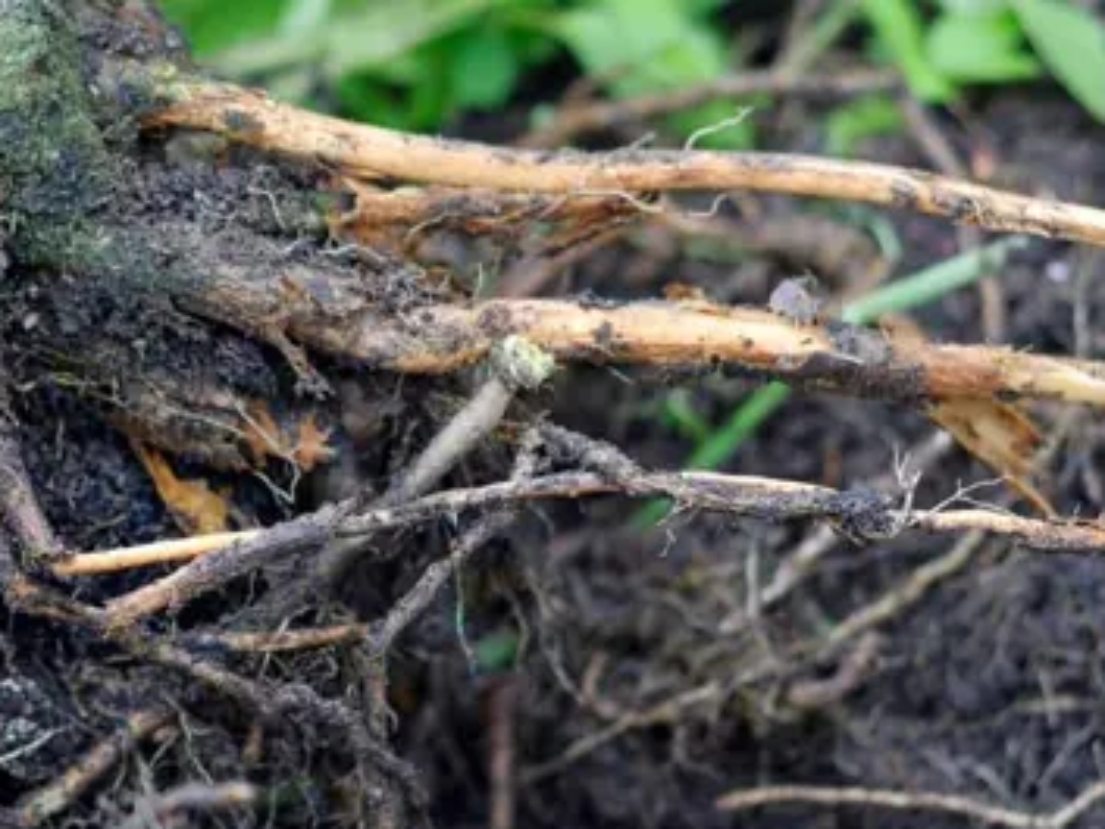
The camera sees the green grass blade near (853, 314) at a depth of 49 cm.
